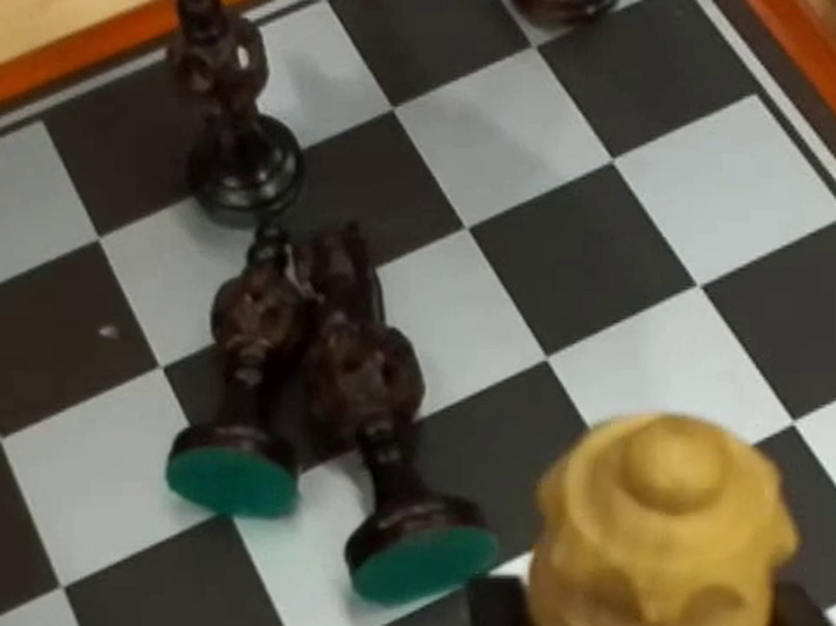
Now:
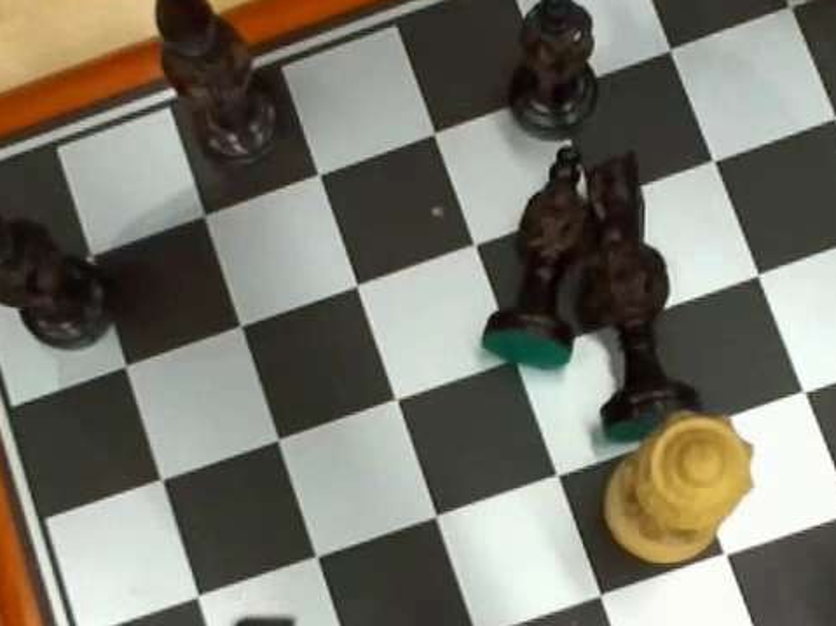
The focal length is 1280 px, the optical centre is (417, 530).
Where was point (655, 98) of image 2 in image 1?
[380, 165]
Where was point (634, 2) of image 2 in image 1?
[339, 63]
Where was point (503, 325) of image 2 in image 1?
[194, 443]
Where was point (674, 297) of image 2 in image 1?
[435, 397]
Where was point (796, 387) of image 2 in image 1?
hidden
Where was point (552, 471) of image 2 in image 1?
out of view
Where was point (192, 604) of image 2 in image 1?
out of view
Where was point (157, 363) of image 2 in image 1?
out of view
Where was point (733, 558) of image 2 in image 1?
out of view
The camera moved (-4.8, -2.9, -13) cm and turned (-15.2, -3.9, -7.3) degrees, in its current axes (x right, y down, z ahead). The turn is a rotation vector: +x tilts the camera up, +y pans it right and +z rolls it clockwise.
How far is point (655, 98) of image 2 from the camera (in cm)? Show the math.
Same point in image 1: (380, 165)
Lens distortion: small
Corrected for the turn = (380, 165) rotated by (15.2, 3.9, 7.3) degrees = (544, -239)
Disparity in y = -239 - 98 = -337 px
Pixels from centre = -239 - 530 = -769 px
Depth = (focal length * move down - pixels from centre * move ahead) / disparity = (1280 * (-2.9) - (-769) * (-13)) / (-337) = (-3712 - 9997) / (-337) = -13709 / (-337) = 40.7 cm
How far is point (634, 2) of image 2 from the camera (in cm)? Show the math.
Same point in image 1: (339, 63)
Lens distortion: small
Corrected for the turn = (339, 63) rotated by (15.2, 3.9, 7.3) degrees = (514, -375)
Disparity in y = -375 - 2 = -377 px
Pixels from centre = -375 - 530 = -905 px
Depth = (focal length * move down - pixels from centre * move ahead) / disparity = (1280 * (-2.9) - (-905) * (-13)) / (-377) = (-3712 - 11765) / (-377) = -15477 / (-377) = 41.1 cm
